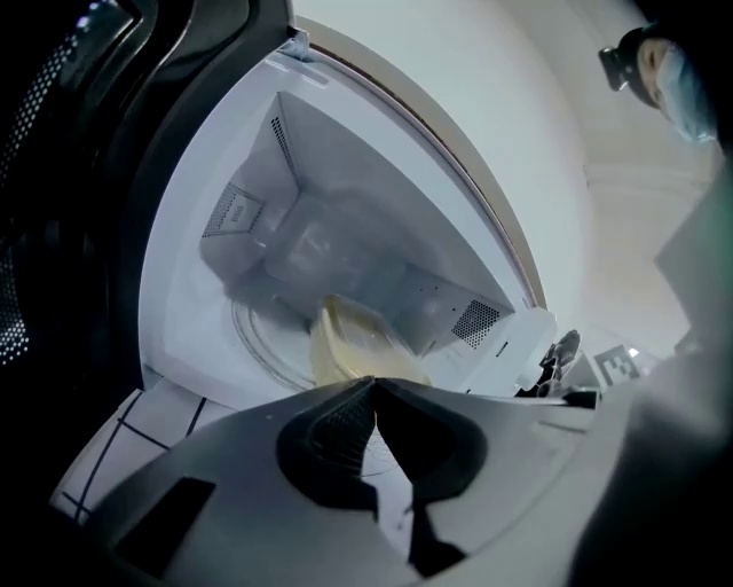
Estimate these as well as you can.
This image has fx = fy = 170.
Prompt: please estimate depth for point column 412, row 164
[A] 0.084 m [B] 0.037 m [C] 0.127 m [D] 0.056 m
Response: A

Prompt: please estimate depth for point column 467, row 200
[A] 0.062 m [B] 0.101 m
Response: B

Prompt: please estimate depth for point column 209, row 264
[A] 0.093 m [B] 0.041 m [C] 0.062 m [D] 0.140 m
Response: D

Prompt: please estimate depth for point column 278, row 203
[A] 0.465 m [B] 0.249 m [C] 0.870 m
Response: B

